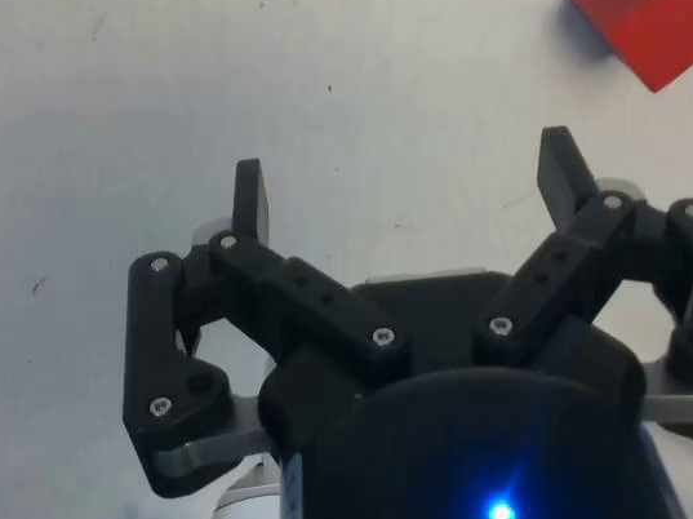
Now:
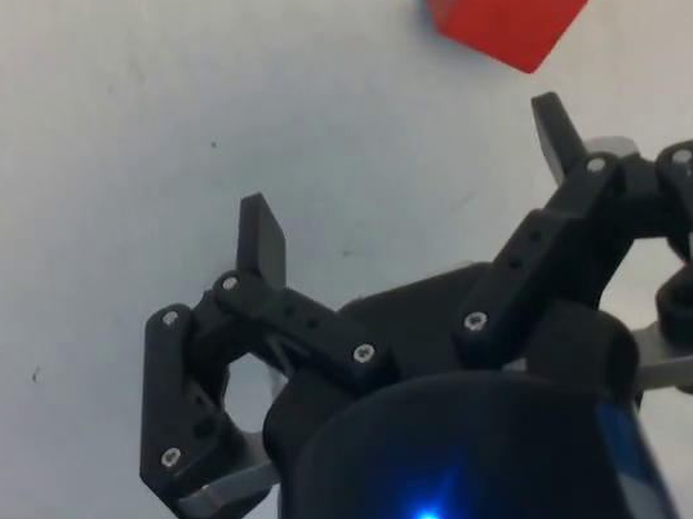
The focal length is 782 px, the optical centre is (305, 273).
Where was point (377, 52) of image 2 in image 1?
[508, 43]
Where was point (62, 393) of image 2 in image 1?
[58, 313]
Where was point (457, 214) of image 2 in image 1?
[505, 213]
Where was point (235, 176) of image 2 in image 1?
[335, 126]
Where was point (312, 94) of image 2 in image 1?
[438, 66]
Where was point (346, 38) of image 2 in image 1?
[489, 22]
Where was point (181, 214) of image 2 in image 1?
[267, 152]
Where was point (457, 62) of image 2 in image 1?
[566, 73]
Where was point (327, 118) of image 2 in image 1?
[439, 92]
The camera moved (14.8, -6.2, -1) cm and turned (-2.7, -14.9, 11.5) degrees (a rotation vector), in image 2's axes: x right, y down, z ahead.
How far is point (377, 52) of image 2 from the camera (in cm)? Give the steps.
Same point in image 1: (508, 43)
Lens distortion: small
Without the rotation = (508, 43) rotated by (2.7, 14.9, -11.5) degrees = (688, -86)
Parallax in x = 688 − 377 = 311 px
Pixels from centre = 688 − 305 = 383 px
Depth = (focal length × move right − pixels from centre × move ahead) ÷ parallax = (782 × 14.8 − 383 × (-1)) ÷ 311 = (11573.6 − (-383)) ÷ 311 = 11956.6 ÷ 311 = 38.4 cm
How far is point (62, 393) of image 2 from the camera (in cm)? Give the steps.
Same point in image 1: (58, 313)
Lens distortion: small
Without the rotation = (58, 313) rotated by (2.7, 14.9, -11.5) degrees = (277, 302)
Parallax in x = 277 − 62 = 215 px
Pixels from centre = 277 − 305 = -28 px
Depth = (focal length × move right − pixels from centre × move ahead) ÷ parallax = (782 × 14.8 − (-28) × (-1)) ÷ 215 = (11573.6 − 28) ÷ 215 = 11545.6 ÷ 215 = 53.7 cm
